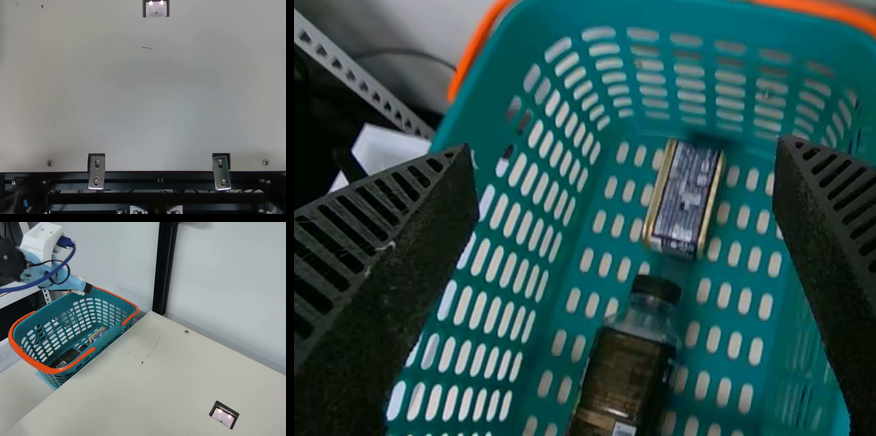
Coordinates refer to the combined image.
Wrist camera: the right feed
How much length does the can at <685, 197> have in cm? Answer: about 9.8 centimeters
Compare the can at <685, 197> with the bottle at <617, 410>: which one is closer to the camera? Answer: the bottle
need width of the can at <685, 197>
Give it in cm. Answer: about 5.0 centimeters
